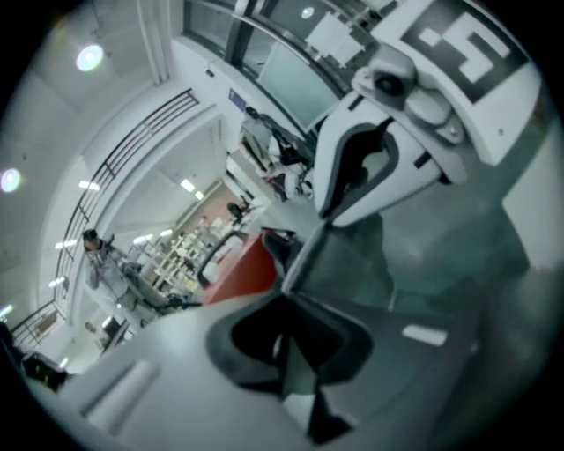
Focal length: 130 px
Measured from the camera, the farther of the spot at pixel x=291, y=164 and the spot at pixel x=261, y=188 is the spot at pixel x=261, y=188.
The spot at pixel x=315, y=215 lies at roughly 1.13 m from the camera.
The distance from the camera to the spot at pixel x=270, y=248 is 0.18 m.
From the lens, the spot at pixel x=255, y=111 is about 1.54 m away.
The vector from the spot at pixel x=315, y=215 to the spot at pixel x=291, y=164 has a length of 1.08 m.
